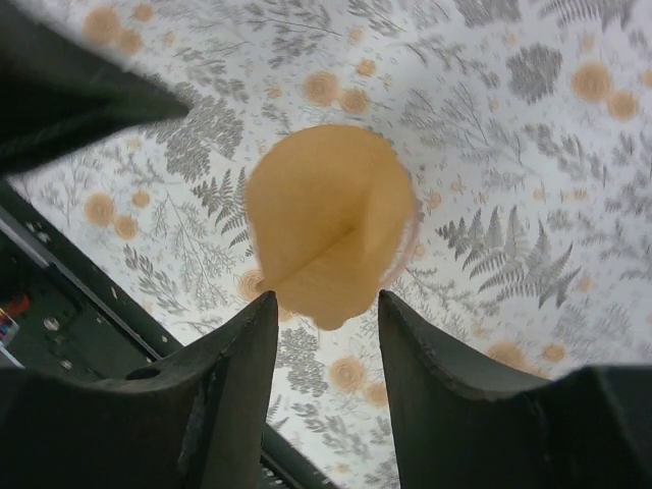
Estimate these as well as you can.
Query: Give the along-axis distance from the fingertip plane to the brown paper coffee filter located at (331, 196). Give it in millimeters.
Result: roughly 122 mm
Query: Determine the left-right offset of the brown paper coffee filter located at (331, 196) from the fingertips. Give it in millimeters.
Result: 3 mm to the right
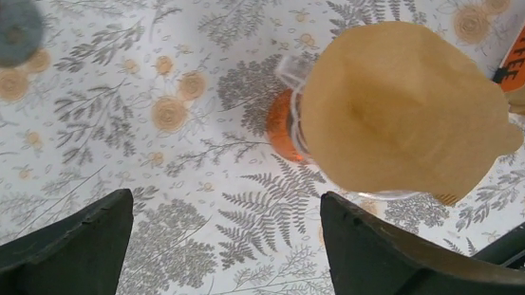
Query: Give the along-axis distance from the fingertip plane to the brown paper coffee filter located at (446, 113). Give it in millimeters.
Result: roughly 70 mm
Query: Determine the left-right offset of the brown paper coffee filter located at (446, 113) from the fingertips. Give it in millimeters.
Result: 126 mm to the right
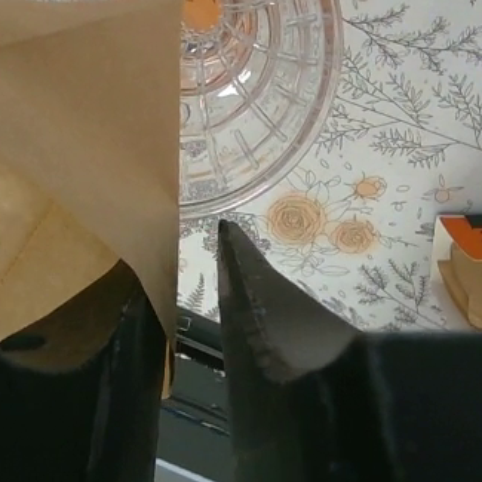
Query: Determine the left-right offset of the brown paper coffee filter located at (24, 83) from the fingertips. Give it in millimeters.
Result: 31 mm to the left
